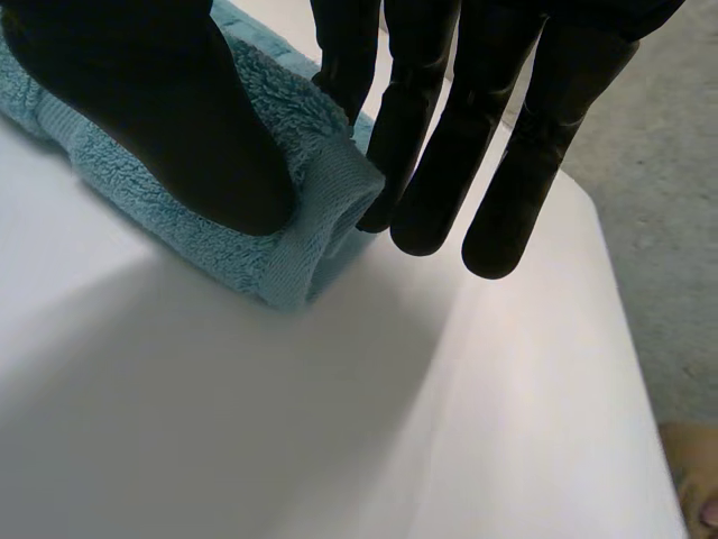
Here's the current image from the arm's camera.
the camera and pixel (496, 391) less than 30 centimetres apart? Yep
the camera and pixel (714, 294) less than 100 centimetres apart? Yep
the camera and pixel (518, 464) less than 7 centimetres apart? Nope
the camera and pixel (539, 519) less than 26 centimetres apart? Yep
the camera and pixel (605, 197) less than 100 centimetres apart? Yep
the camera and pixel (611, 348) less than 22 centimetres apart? Nope
